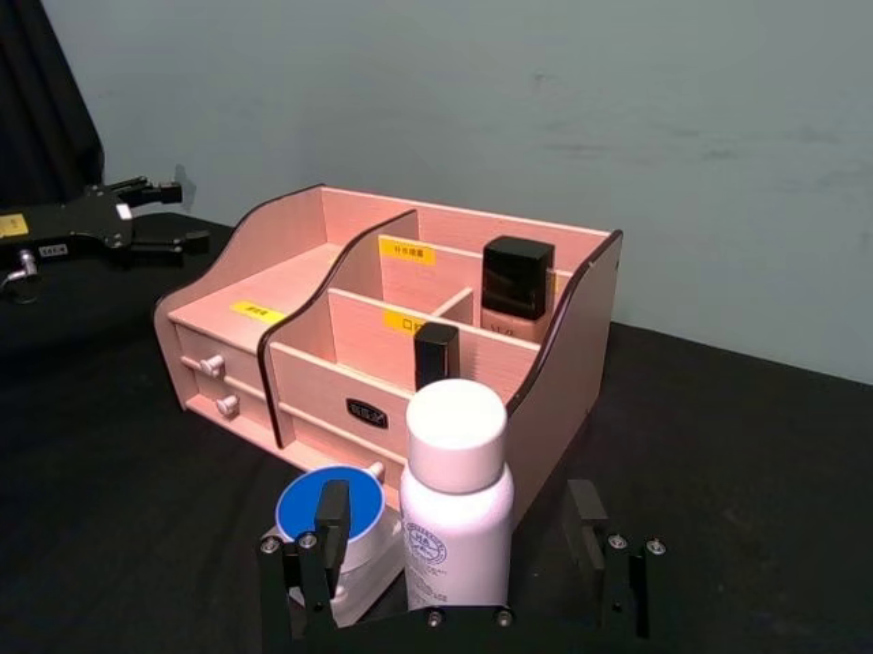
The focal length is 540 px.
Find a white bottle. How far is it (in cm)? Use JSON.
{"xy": [456, 483], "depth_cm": 17.9}
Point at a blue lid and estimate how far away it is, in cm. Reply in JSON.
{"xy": [298, 503], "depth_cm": 26.9}
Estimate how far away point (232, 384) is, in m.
0.383
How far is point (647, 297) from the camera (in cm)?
51.8
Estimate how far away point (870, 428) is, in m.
0.383
